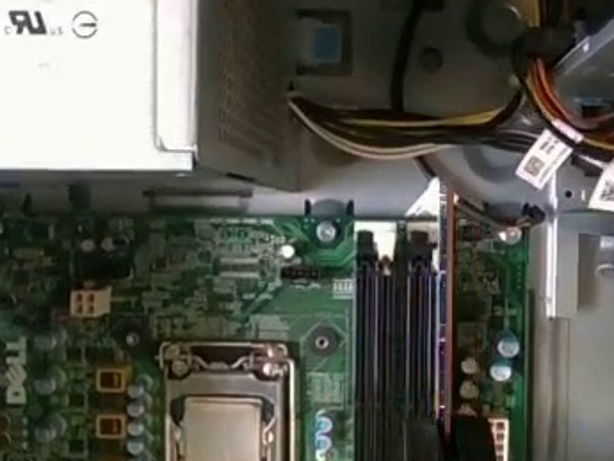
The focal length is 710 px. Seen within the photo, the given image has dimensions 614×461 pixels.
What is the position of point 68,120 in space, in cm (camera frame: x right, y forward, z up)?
(-4.5, 14.0, 2.1)

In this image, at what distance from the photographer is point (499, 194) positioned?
280 mm

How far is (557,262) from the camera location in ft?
0.893

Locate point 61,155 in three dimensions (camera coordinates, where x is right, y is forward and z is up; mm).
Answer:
(-47, 141, 14)

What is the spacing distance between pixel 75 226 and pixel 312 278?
0.315 ft

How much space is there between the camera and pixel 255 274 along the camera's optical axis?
0.282 m

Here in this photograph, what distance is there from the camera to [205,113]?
0.144 metres

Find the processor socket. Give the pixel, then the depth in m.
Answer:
[219, 438], 0.280 m

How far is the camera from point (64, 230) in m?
0.290

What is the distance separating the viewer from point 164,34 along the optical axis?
0.452ft

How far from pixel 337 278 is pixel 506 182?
79 millimetres

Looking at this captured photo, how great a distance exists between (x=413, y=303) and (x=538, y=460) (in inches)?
3.45

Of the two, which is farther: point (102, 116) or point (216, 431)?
point (216, 431)

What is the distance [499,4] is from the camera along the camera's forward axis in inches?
10.94

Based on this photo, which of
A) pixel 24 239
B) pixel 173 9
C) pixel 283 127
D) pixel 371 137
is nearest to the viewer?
pixel 173 9

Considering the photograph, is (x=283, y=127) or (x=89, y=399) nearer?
(x=283, y=127)

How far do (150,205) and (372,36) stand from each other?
11.2 cm

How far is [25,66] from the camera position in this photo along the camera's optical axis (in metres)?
0.141
